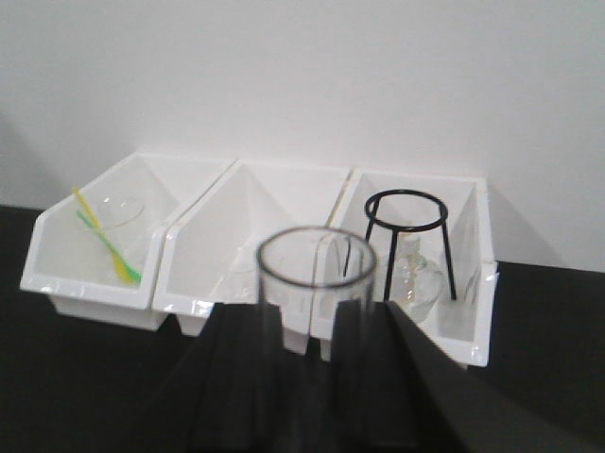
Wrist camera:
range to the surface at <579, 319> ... 49.9 cm
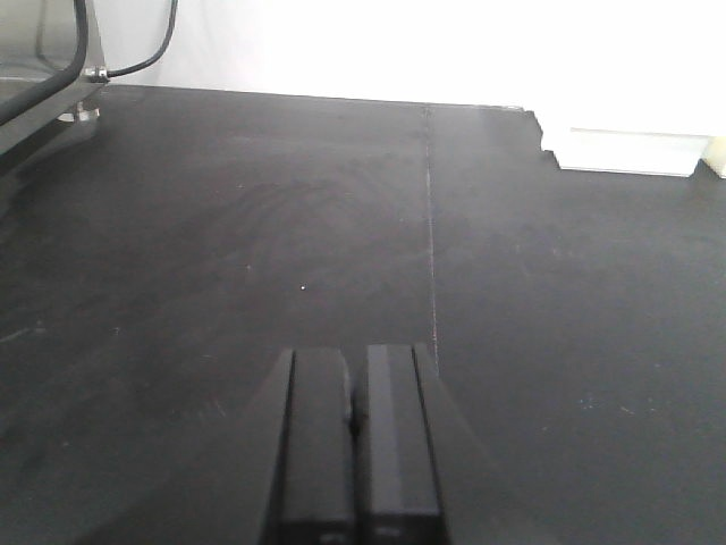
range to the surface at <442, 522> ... 6.7 cm
